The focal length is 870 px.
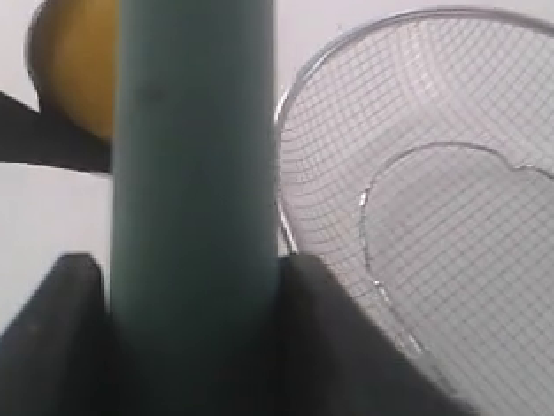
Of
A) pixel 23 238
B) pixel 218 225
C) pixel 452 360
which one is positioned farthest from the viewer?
pixel 23 238

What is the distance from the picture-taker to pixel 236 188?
104 millimetres

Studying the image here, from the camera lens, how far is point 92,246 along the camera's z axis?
0.483 meters

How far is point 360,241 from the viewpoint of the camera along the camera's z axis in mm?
479

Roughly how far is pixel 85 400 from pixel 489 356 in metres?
0.371

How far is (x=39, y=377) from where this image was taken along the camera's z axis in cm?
8.6

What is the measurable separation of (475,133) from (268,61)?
41.7 centimetres

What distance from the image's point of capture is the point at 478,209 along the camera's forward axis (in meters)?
0.487

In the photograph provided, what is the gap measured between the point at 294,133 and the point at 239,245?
0.392 meters

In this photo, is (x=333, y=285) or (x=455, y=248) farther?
(x=455, y=248)

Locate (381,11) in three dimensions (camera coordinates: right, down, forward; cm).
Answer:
(6.7, -12.5, 55.6)

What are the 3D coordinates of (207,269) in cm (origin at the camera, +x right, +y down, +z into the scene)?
(-0.8, 0.7, 10.4)

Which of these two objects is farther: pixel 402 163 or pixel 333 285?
pixel 402 163

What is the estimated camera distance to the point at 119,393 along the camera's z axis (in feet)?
0.353

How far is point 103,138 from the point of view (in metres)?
0.248

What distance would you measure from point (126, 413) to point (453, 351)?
0.360m

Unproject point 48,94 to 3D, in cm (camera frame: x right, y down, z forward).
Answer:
(-6.5, -3.2, 24.4)

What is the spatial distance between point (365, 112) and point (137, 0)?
1.364 ft

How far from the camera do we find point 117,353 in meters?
0.107

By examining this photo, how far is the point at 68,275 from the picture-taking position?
107 millimetres

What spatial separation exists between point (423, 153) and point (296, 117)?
0.074 meters

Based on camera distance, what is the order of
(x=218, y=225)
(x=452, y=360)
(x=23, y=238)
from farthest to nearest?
(x=23, y=238)
(x=452, y=360)
(x=218, y=225)

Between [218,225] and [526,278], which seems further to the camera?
[526,278]
